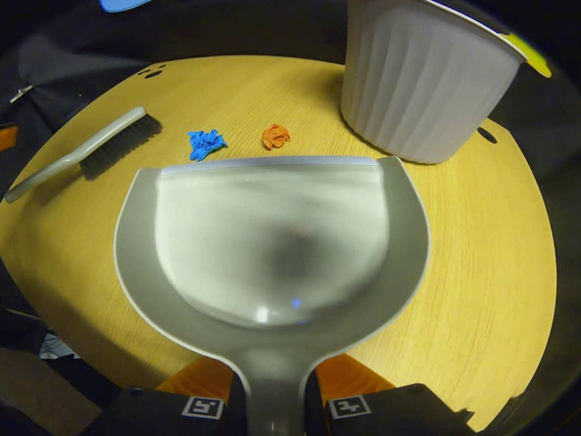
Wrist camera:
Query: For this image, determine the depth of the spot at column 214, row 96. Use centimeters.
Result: I'd estimate 35.7 centimeters.
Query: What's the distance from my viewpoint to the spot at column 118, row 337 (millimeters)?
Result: Depth: 159 millimeters.
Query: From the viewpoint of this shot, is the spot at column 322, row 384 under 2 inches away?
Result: no
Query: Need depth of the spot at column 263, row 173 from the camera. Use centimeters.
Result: Close to 17.3 centimeters.
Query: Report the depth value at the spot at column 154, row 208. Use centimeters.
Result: Somewhere near 16.4 centimeters.
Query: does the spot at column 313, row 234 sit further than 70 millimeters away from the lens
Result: yes
